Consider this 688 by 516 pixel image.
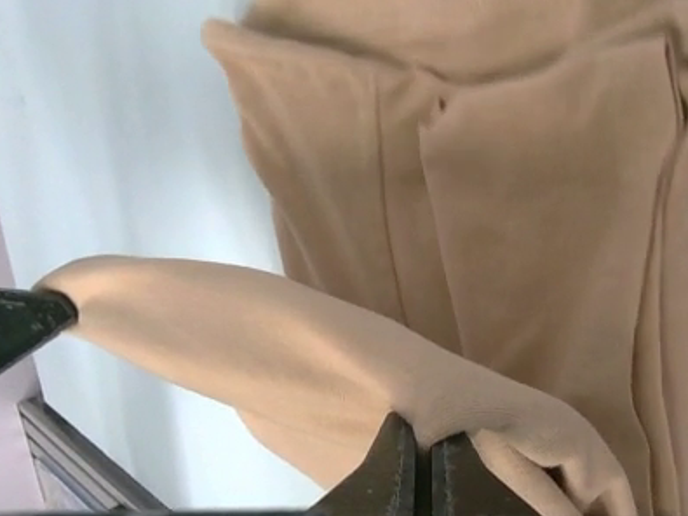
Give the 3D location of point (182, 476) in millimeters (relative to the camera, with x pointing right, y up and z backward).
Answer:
(-133, -180, -557)

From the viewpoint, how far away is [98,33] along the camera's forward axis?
1.493 feet

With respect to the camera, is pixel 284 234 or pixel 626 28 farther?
pixel 284 234

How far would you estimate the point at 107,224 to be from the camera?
51.8cm

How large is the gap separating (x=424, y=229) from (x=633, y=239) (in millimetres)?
98

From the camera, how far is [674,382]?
21.9 centimetres

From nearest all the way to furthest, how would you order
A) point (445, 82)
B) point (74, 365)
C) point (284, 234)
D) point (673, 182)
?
point (673, 182), point (445, 82), point (284, 234), point (74, 365)

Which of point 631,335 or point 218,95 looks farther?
point 218,95

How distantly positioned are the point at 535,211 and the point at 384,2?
107 millimetres

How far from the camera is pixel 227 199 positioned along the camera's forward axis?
1.326 feet

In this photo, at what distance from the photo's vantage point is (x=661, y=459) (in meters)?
0.224

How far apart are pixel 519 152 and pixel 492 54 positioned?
0.127 ft

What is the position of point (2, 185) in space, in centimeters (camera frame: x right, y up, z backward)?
(-29.9, 6.1, -64.3)

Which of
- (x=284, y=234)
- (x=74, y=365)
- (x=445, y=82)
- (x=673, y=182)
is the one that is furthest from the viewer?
(x=74, y=365)

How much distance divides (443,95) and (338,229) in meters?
0.086

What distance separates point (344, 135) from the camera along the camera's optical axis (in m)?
0.310

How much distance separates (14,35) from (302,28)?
12.42 inches

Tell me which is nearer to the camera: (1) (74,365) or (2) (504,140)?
(2) (504,140)

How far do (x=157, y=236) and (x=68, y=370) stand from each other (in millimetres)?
264

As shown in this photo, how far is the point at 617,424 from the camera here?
0.746 feet

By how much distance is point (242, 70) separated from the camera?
338 millimetres

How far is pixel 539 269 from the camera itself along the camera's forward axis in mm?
249

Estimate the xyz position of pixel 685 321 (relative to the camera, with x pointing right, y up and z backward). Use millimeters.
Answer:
(112, -21, -213)
